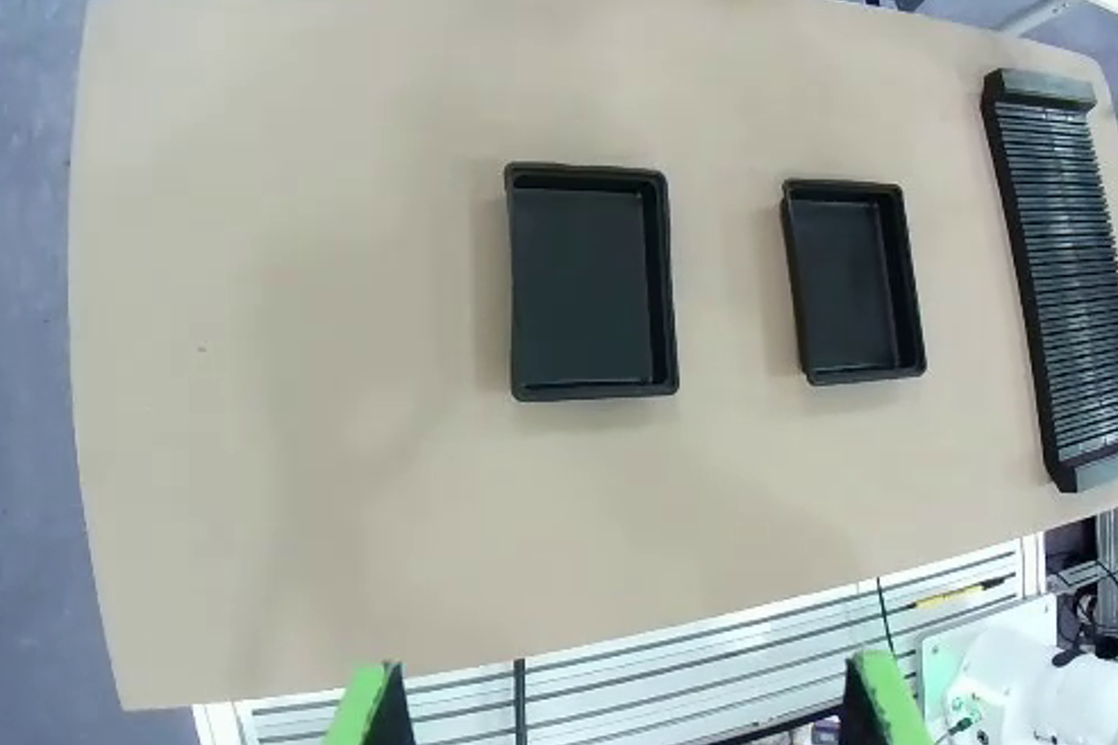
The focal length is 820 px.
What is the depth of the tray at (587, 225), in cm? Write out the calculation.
Real size ≈ 12.7 cm
Edge pixels: (515, 283), (670, 278)
Apparent size = √((670 − 515)² + (283 − 278)²) = 155 px
Depth = focal length × real size ÷ apparent size = 820 × 12.7 ÷ 155 = 67.2 cm
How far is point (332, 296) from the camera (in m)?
0.603
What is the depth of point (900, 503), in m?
0.774
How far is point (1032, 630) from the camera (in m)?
0.988
